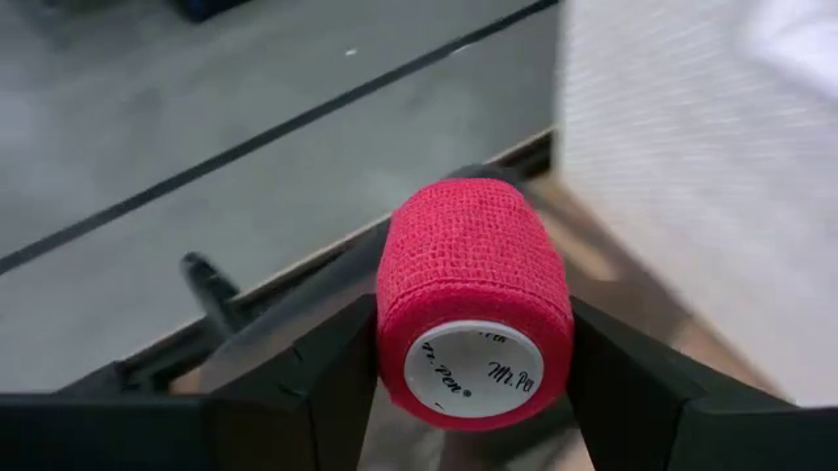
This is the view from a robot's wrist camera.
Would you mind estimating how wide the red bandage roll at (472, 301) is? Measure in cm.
About 4.0 cm.

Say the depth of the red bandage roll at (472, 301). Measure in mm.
About 80 mm.

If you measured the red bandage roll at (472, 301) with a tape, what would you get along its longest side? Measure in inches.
About 2.4 in.

